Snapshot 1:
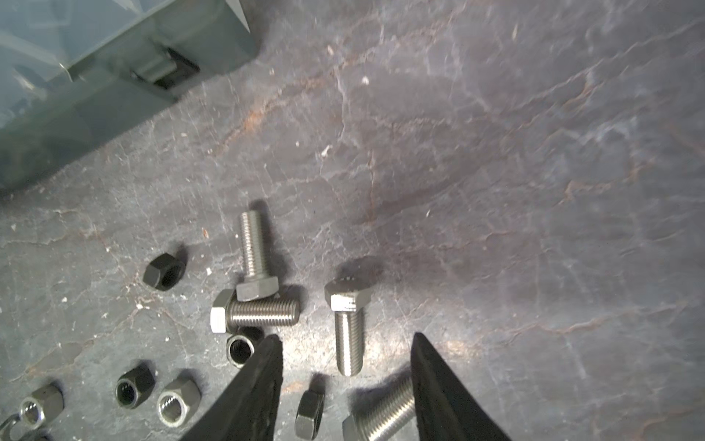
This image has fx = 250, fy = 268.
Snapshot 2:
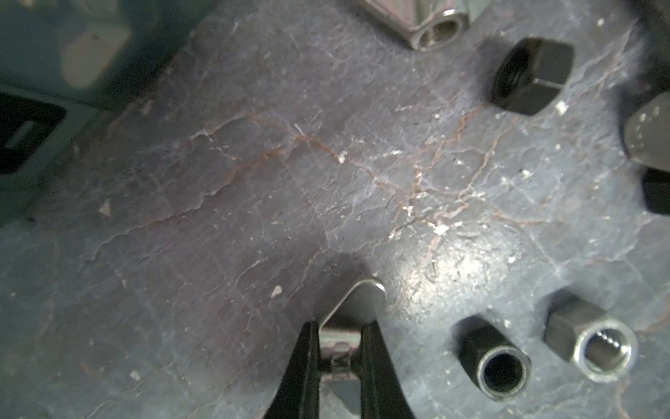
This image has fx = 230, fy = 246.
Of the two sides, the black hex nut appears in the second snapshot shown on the right.
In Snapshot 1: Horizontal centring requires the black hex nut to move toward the right.
